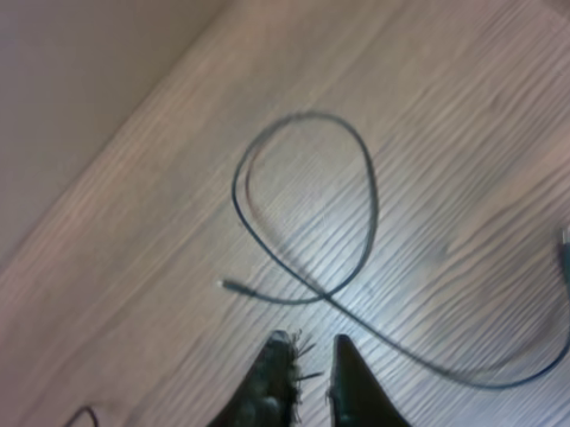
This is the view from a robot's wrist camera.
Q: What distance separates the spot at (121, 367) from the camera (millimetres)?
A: 455
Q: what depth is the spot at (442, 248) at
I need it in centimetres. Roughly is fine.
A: 36
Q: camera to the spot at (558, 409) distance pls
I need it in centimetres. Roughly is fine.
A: 32
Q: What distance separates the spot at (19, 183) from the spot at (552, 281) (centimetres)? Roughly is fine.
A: 56
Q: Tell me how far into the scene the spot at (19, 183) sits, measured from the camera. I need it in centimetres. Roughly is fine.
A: 45
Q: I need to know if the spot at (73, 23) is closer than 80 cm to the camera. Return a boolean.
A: True
